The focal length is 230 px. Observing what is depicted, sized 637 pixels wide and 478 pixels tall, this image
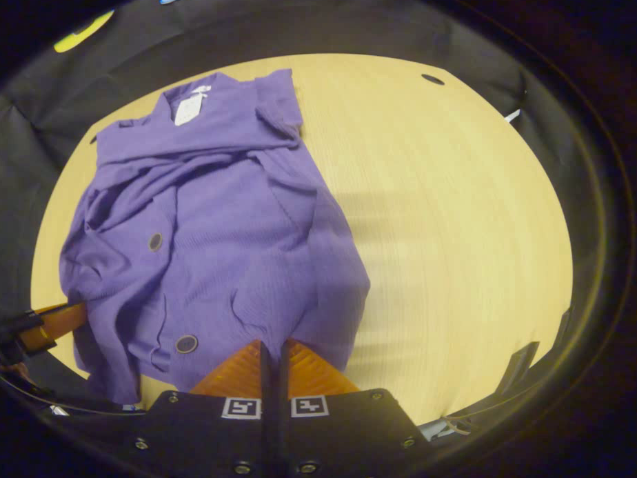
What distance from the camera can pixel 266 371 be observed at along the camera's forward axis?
0.096m

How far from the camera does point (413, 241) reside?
183 millimetres

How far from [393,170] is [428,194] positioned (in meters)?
0.045

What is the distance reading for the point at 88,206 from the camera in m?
0.149

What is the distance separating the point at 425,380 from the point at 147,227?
31.0cm

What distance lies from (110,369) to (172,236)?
18.4 cm

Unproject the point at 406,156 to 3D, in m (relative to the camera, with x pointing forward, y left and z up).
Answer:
(0.219, -0.102, 0.103)

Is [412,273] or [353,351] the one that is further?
[412,273]

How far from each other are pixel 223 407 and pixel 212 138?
246mm

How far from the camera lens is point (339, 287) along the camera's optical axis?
0.498 ft

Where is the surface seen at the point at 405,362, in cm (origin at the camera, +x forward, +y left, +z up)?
(14.6, -7.8, -11.2)

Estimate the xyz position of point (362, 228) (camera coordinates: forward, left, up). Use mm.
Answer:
(188, -39, 10)

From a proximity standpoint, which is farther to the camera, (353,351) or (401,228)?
(401,228)

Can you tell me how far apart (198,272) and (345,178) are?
0.540 feet

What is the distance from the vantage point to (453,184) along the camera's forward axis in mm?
206

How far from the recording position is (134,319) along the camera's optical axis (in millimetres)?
137

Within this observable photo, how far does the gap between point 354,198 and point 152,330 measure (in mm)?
228

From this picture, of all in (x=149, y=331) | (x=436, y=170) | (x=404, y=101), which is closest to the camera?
(x=149, y=331)

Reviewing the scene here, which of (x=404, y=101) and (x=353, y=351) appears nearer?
(x=353, y=351)

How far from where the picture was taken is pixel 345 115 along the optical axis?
0.247m

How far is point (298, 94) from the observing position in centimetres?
27.1

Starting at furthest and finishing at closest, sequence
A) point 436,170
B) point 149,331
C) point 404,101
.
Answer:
point 404,101
point 436,170
point 149,331

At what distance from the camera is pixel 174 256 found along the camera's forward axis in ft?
0.540
